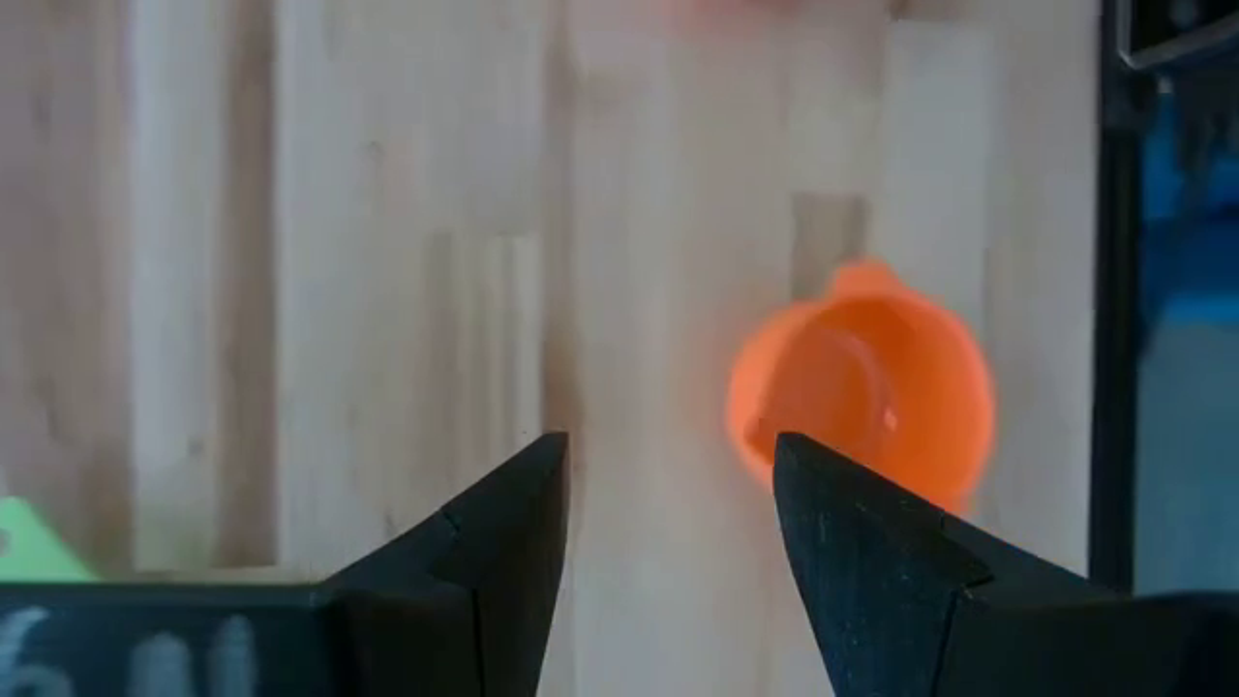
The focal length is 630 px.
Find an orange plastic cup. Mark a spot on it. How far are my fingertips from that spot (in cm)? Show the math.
Where the fingertips would meet: pixel (681, 463), depth ≈ 11.0 cm
Orange plastic cup: pixel (862, 370), depth ≈ 24.3 cm
Ahead = object depth - fingertip depth = 24.3 - 11.0 = 13.3 cm
Right of the fingertips ≈ 8.3 cm
Down from the fingertips ≈ -1.2 cm
Straight-line distance = √(ahead² + right² + down²) = √(13.3² + 8.3² + (-1.2)²) = 15.7 cm
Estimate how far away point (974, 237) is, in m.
0.25
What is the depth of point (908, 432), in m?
0.24
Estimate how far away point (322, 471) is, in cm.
21.3
